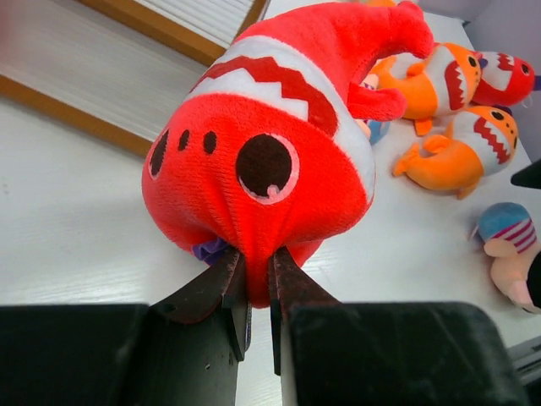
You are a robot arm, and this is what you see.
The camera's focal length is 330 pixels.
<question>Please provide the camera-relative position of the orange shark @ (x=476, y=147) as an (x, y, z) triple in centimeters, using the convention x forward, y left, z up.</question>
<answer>(50.3, -31.2, 9.2)</answer>
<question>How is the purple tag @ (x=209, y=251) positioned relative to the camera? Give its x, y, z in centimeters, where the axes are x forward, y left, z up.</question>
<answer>(12.8, 2.5, -1.7)</answer>
